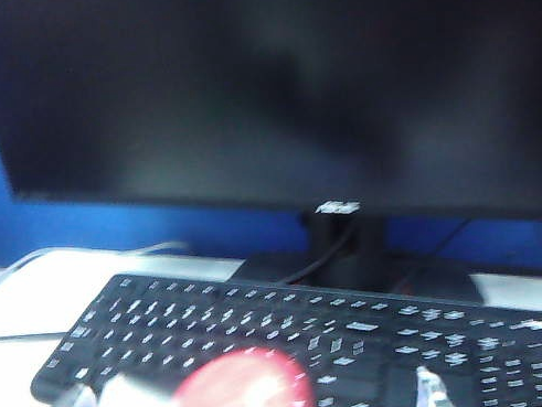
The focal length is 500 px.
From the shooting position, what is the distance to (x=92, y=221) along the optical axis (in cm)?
65.7

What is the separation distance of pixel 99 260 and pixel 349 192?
14.58 inches

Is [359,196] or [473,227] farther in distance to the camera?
[473,227]

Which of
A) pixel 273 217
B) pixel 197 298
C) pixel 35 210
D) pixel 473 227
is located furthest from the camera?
pixel 35 210

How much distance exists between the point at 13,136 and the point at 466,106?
0.38 m

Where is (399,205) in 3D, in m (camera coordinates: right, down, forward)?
(0.103, 0.002, 0.397)

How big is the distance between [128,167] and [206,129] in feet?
0.28

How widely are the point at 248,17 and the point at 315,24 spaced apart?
0.155 ft

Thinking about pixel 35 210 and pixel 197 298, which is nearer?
pixel 197 298

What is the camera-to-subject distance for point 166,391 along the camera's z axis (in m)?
0.41

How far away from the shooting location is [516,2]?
0.31m

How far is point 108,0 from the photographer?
373 mm

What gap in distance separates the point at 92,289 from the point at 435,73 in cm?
43.8

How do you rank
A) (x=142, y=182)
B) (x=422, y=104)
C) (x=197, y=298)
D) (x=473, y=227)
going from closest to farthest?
(x=422, y=104) → (x=142, y=182) → (x=197, y=298) → (x=473, y=227)

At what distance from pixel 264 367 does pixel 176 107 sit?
293 mm

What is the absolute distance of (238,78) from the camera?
0.38 meters

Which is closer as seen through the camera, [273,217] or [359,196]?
[359,196]

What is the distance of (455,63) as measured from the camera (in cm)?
33.5

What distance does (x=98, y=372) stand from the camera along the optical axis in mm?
430

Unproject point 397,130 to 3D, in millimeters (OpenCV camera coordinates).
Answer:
(94, -54, 367)

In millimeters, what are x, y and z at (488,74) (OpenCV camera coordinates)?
(148, -88, 333)

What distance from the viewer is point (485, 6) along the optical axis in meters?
0.31

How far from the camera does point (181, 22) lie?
1.205 feet
